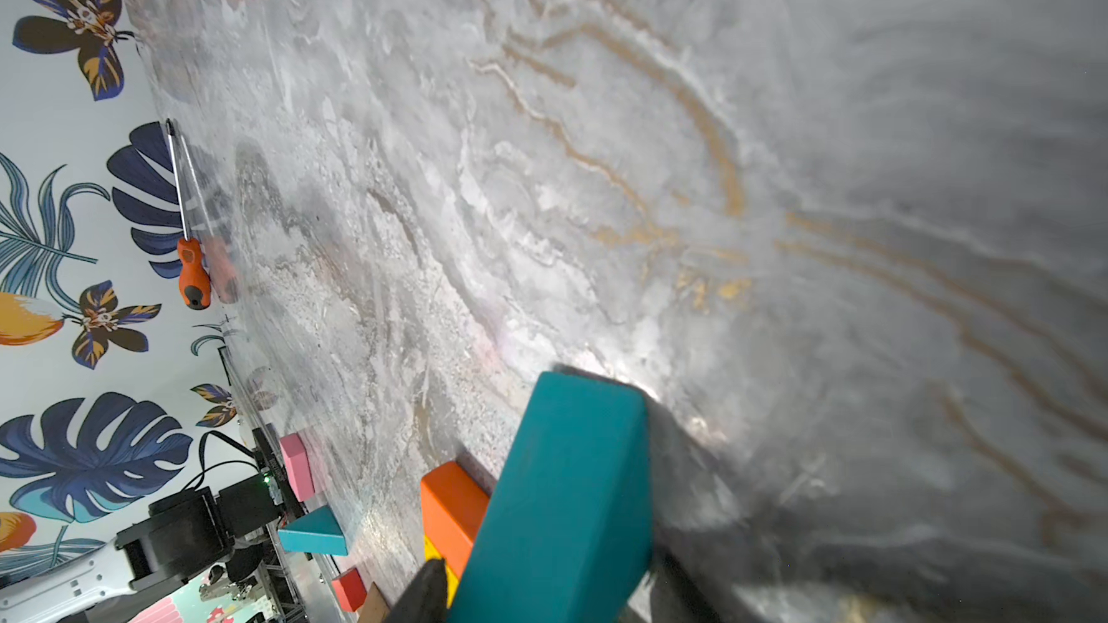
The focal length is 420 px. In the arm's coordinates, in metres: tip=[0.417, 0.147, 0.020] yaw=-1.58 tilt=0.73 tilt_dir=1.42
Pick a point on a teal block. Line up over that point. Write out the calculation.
Teal block: pixel (561, 550)
Where the gripper would land: (556, 583)
Error right in the picture ≈ 0.007 m
Error up in the picture ≈ 0.019 m
Picture right, in the arm's axes = (cos(yaw), sin(yaw)) = (cos(-1.58), sin(-1.58)) = (-0.009, -1.000)
Picture up, in the arm's axes = (-sin(yaw), cos(yaw)) = (1.000, -0.009)
Move = error right × picture right + error up × picture up = 0.007 × (-0.009, -1.000) + 0.019 × (1.000, -0.009) = (0.019, -0.007) m
Target = tip + move = (0.417, 0.147) + (0.019, -0.007) = (0.436, 0.140) m
Distance to move = √(0.019² + (-0.007)²) = 0.02025 m
Lined up before the move (within 0.02 m)? 0.02025 ≥ 0.02, so no
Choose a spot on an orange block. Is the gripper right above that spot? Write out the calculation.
Orange block: pixel (453, 496)
Where the gripper would land: (556, 583)
Error right in the picture ≈ -0.055 m
Error up in the picture ≈ -0.014 m, ignoring height (the point only appears above the landing spot because of the viewpoint)
Picture right, in the arm's axes = (cos(yaw), sin(yaw)) = (cos(-1.58), sin(-1.58)) = (-0.009, -1.000)
Picture up, in the arm's axes = (-sin(yaw), cos(yaw)) = (1.000, -0.009)
Move = error right × picture right + error up × picture up = -0.055 × (-0.009, -1.000) + (-0.014) × (1.000, -0.009) = (-0.014, 0.055) m
Target = tip + move = (0.417, 0.147) + (-0.014, 0.055) = (0.403, 0.202) m
Distance to move = √((-0.014)² + 0.055²) = 0.057 m
Lined up (within 0.02 m)? 0.057 ≥ 0.02, so no
